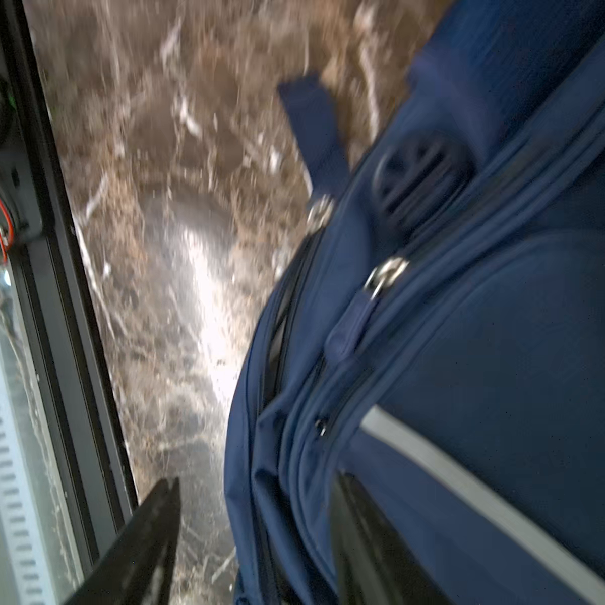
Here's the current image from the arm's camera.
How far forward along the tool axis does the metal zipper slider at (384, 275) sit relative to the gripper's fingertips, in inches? 2.4 inches.
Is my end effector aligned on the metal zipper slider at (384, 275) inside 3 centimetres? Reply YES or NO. NO.
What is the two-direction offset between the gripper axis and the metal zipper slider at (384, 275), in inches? Right 2.0 inches, up 1.5 inches.
